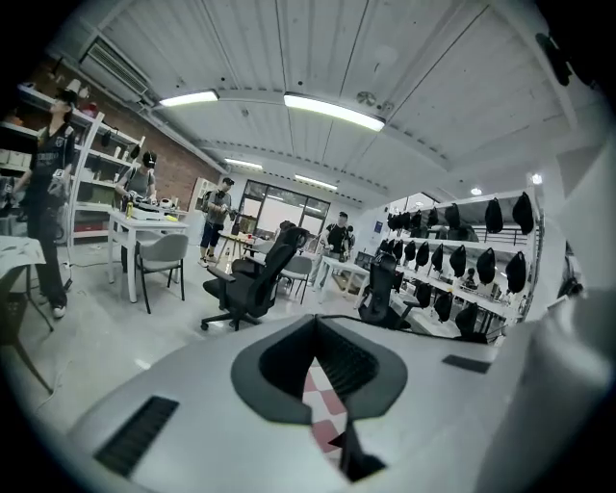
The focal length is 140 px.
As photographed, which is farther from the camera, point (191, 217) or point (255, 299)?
point (191, 217)

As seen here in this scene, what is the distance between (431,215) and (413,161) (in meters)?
1.44

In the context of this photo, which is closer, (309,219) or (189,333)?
(189,333)

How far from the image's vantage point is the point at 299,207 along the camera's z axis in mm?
4605

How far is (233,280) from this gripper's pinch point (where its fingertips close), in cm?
104.9

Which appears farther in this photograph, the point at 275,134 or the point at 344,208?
the point at 344,208

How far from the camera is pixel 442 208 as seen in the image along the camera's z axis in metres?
1.25

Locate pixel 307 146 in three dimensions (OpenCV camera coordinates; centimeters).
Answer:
(-8.3, -210.9, 279.1)

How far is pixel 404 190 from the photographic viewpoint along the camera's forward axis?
9.738 feet

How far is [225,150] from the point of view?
3.31 metres

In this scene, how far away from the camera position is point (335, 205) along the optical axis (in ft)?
15.31

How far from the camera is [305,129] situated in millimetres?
2232

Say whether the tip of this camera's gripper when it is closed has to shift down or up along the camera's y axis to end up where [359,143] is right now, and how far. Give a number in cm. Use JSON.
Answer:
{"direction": "up", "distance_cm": 185.1}

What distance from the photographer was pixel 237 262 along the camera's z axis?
182.1 cm

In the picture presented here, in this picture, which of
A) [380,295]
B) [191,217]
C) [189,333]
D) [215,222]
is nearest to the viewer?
[189,333]

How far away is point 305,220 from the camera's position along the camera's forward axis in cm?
469.2

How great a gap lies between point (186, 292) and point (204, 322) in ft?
2.29

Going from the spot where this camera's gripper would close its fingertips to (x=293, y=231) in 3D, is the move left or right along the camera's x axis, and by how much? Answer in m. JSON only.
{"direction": "left", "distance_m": 0.139}

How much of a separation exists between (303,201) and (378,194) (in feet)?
7.55

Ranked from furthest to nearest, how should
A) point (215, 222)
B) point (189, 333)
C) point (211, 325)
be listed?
point (215, 222)
point (211, 325)
point (189, 333)

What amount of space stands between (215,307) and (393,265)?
2015mm

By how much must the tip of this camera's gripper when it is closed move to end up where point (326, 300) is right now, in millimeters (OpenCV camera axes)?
(285, 1027, 2530)

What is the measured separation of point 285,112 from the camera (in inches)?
73.24

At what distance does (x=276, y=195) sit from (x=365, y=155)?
117.65 inches

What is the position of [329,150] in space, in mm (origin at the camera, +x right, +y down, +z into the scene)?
(384, -1967, 2725)

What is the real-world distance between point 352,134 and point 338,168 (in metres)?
1.40

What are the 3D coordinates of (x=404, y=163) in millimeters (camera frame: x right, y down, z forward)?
(1750, -1522, 2235)
